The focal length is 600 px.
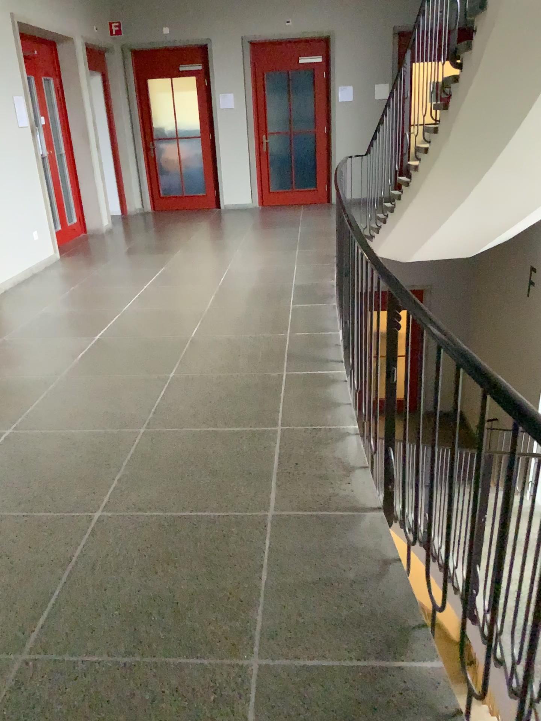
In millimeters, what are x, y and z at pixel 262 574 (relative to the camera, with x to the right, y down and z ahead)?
(-24, 749, 2020)

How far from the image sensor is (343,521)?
2264mm

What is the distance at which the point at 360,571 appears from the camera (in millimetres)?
2012

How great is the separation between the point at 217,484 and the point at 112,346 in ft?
6.11

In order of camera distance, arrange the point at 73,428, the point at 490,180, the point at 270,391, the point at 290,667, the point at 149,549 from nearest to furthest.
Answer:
the point at 290,667 < the point at 149,549 < the point at 73,428 < the point at 270,391 < the point at 490,180

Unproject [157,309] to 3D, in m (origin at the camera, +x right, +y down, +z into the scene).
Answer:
(-0.89, -0.34, 4.77)

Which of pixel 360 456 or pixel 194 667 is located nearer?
pixel 194 667

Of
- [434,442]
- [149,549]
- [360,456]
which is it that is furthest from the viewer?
[360,456]

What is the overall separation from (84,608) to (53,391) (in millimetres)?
1783

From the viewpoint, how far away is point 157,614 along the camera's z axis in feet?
6.14

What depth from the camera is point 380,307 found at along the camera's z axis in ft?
7.82

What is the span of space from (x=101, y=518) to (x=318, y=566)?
875 millimetres

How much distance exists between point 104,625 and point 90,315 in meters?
3.22

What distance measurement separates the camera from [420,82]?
475 cm

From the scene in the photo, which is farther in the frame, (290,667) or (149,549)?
(149,549)

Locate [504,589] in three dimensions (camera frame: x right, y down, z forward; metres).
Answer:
(0.81, 0.81, 2.07)

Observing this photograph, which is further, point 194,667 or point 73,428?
point 73,428

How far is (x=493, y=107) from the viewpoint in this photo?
3.70 meters

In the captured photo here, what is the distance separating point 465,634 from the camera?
1548 millimetres

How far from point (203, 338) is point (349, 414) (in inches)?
57.5

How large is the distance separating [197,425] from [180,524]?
0.78 m

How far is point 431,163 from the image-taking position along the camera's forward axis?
457 cm

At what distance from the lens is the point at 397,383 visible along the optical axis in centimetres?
191
